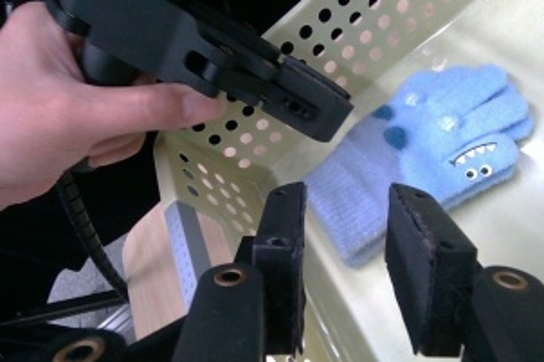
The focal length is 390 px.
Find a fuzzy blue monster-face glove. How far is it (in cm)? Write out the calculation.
Pixel: (431, 143)
Endpoints: (315, 211), (517, 92)
Apparent size = sqrt((517 - 315)^2 + (211 - 92)^2) = 234 px
Real size: about 12.9 cm
Distance from the camera = focal length * real size / apparent size = 390 * 12.9 / 234 = 21.5 cm
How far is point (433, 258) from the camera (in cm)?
7.4
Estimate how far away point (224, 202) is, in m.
0.250
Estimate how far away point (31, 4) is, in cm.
16.1
